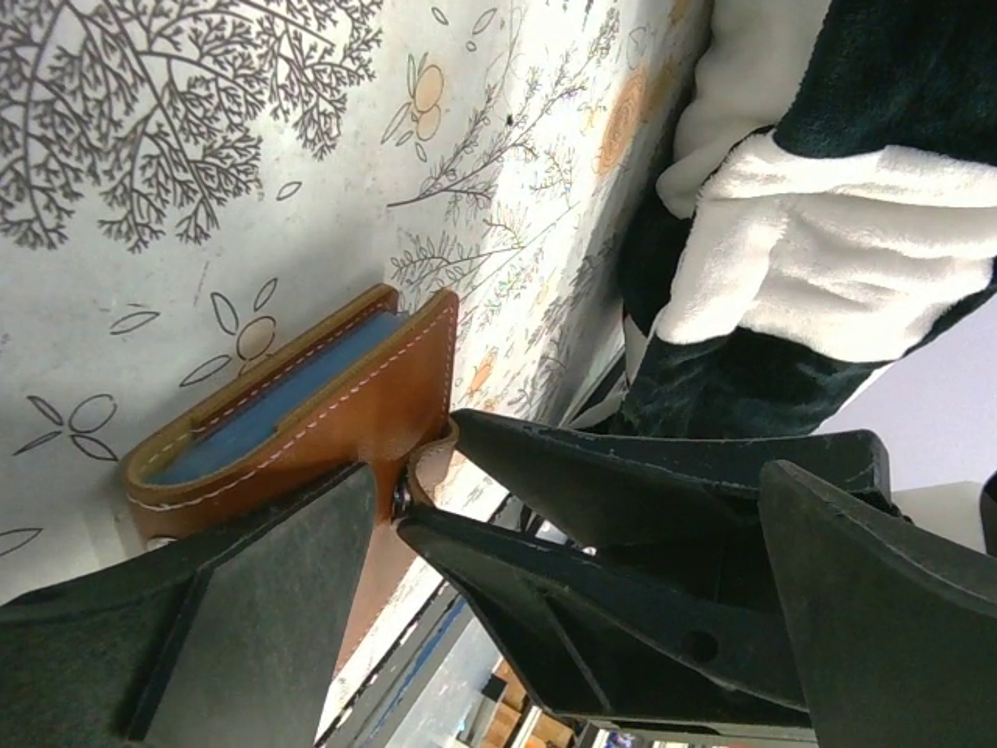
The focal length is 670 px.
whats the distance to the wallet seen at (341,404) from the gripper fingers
roughly 50 mm
